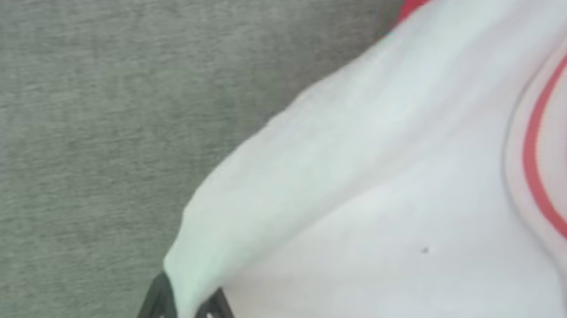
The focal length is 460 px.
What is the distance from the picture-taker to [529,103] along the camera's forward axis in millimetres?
150

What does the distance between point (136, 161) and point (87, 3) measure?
47mm

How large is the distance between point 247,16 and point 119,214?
0.227 feet

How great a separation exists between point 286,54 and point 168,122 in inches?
1.56

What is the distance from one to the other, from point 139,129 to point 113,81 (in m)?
0.02

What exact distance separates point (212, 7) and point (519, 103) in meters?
0.09

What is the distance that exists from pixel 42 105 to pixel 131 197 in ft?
0.12

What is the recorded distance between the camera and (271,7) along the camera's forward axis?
140mm

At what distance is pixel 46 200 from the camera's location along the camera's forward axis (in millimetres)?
125

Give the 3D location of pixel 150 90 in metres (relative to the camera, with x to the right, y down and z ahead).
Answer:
(-0.038, -0.020, 0.132)

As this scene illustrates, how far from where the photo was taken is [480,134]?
0.477 feet

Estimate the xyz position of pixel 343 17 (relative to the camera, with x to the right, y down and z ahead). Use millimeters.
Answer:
(17, -41, 144)

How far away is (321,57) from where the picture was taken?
0.14 metres

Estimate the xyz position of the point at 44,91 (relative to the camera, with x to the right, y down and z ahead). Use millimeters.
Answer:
(-68, -20, 125)

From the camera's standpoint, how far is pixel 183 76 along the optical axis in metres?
0.13

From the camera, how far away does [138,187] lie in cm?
13.1

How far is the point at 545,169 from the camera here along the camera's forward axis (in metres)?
0.15

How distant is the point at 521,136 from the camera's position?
0.15m
